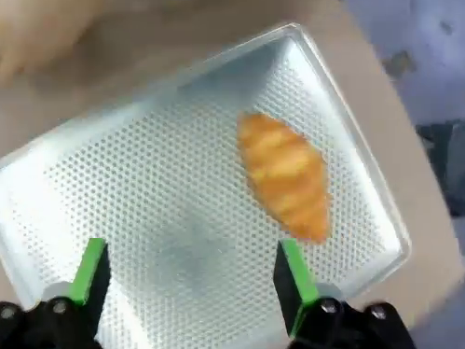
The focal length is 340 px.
Planning a pinch grasp: is the bread narrower than the 10cm finger gap?

Yep

I'm wondering how far the bread at x=285, y=174 is from the tray at x=155, y=195. (Unit: centimeters)

12.9cm

If you measured the bread with a tape, what would you get along its longest side, in centimeters?

12.6cm

Give the depth of the tray relative to the camera. (Unit: centimeters)

33.5cm

Camera distance of the bread, in centimeters?

29.2cm

